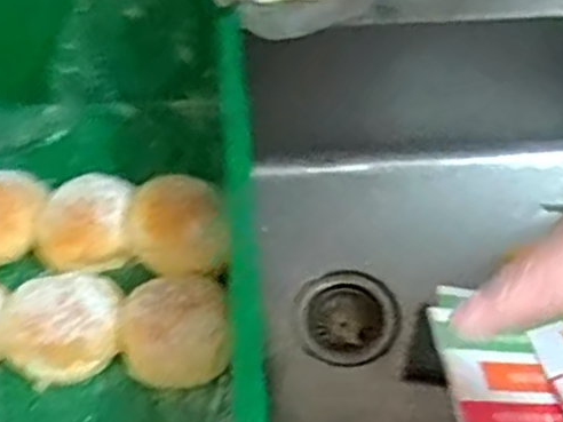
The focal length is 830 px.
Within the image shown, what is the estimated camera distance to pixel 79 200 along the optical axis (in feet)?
2.070

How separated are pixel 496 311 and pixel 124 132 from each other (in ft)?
1.507

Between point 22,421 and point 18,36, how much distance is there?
0.942 feet

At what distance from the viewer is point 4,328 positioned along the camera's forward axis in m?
0.586

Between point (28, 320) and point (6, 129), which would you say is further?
point (6, 129)

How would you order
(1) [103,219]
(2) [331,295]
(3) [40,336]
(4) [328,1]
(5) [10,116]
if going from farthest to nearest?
(2) [331,295] > (4) [328,1] > (5) [10,116] > (1) [103,219] > (3) [40,336]

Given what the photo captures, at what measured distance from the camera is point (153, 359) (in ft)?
1.890

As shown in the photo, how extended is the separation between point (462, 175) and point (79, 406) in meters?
0.556

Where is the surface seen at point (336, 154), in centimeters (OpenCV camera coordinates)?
(6.4, -6.4, 95.5)

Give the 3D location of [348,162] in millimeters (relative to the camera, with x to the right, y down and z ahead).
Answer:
(78, -55, 958)

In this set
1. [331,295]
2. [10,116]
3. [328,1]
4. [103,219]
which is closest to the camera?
[103,219]

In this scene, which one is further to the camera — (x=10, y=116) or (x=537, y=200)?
(x=537, y=200)

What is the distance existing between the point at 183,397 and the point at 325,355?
0.299 m

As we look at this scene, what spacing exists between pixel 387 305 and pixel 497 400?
0.370 metres

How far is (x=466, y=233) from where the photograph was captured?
0.976m

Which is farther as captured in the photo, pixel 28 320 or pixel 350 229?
pixel 350 229

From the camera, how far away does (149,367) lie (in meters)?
0.578

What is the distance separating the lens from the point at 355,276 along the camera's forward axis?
0.905 m

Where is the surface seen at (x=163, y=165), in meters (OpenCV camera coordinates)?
(-0.101, -0.039, 0.721)

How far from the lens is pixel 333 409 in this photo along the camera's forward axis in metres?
0.860

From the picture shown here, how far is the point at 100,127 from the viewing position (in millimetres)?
702

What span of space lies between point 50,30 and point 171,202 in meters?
0.160

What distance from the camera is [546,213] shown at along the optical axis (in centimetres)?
95.2
